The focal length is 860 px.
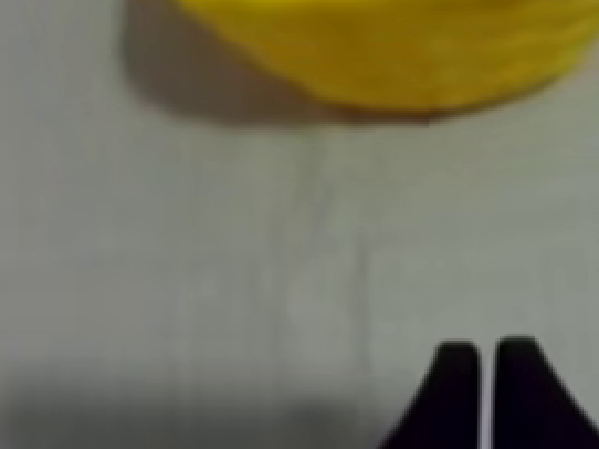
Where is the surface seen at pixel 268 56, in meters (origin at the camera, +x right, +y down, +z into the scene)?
(-0.011, -0.058, 0.295)

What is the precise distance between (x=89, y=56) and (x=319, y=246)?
154mm

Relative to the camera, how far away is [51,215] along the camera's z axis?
0.376 meters

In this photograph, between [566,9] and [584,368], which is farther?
[584,368]

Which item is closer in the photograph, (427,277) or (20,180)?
(427,277)

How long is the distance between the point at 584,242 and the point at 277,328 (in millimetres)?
121

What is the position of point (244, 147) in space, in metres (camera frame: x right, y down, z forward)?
(-0.023, -0.032, 0.357)

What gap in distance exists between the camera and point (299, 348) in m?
0.325

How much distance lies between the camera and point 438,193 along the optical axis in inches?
12.89

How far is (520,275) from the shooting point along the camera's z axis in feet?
1.013

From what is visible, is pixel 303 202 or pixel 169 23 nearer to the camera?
pixel 303 202

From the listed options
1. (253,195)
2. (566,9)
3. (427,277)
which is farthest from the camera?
(253,195)

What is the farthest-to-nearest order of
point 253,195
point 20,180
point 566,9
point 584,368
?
point 20,180 → point 253,195 → point 584,368 → point 566,9

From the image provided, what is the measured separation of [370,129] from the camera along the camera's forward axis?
0.343 meters

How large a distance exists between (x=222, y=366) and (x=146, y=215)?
2.90 inches

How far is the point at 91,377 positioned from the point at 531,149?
202 millimetres

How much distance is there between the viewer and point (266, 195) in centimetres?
34.8

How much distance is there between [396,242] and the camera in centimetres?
32.6

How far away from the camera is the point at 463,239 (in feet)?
1.047

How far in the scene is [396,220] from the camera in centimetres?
32.9

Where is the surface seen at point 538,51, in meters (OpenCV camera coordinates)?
(0.081, -0.060, 0.283)

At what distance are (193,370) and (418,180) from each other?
0.116 meters

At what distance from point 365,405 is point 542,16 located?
6.02 inches
